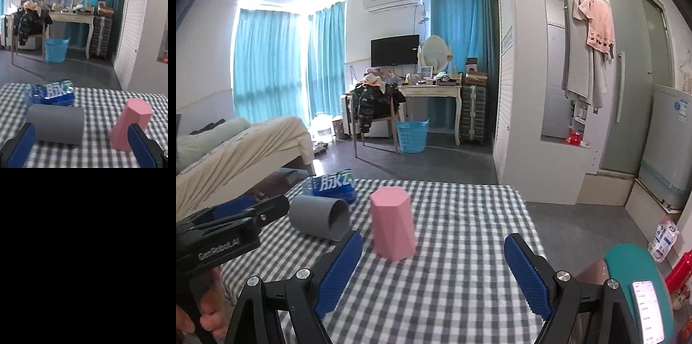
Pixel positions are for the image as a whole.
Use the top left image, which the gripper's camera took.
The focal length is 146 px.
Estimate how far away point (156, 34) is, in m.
1.055
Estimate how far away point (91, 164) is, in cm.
23.6
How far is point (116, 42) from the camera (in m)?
2.262
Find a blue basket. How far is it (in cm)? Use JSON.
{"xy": [56, 50], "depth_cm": 196.2}
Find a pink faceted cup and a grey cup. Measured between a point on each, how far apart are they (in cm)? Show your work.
Pink faceted cup: at (127, 117), depth ≈ 24.2 cm
Grey cup: at (58, 124), depth ≈ 23.9 cm
Gap across the image ≈ 11.9 cm
Depth gap = 24.2 - 23.9 = 0.3 cm
Total distance = sqrt(gap across the image^2 + depth gap^2) = sqrt(11.9^2 + 0.3^2) = 11.9 cm
